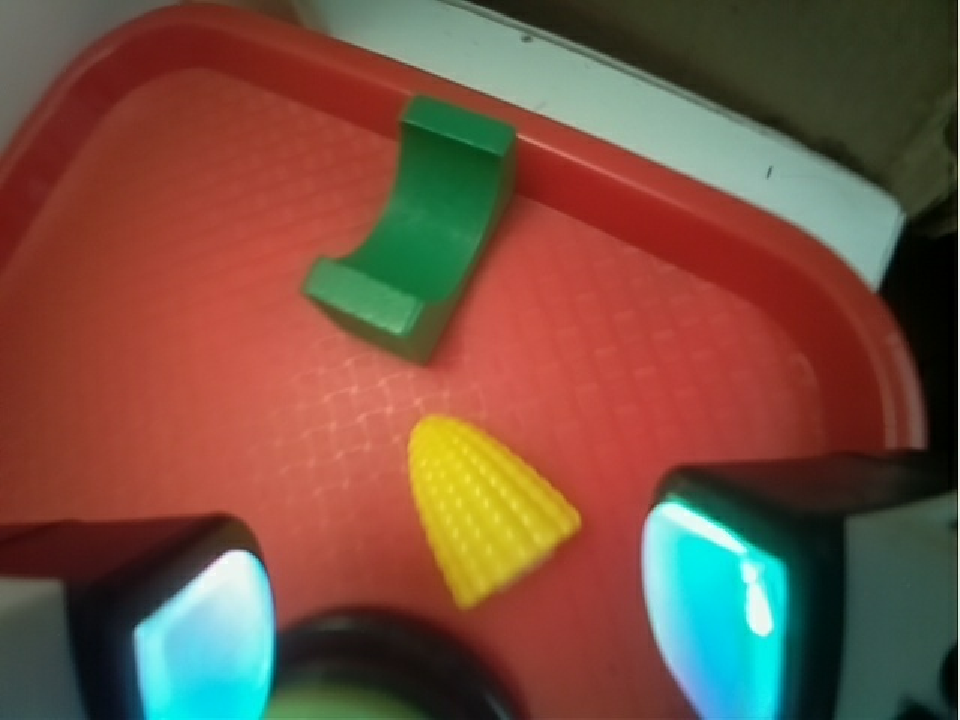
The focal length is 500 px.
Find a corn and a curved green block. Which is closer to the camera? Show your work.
Corn: at (483, 506), depth ≈ 10.5 cm
Curved green block: at (420, 225), depth ≈ 13.7 cm
Depths: 10.5 < 13.7
Closer: corn
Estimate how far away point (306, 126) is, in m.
0.165
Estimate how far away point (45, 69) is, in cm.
16.5
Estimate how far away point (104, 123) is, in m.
0.178
